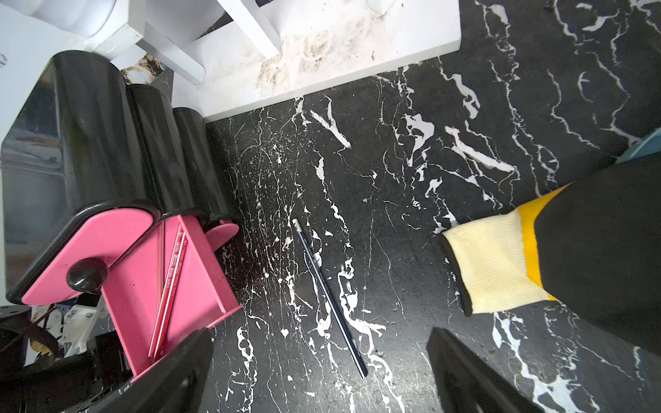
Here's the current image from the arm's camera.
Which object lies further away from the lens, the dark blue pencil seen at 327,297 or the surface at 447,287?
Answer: The dark blue pencil seen at 327,297.
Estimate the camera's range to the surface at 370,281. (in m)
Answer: About 0.265 m.
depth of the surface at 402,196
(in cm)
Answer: About 26.0 cm.
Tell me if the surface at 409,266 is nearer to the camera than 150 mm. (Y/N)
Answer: N.
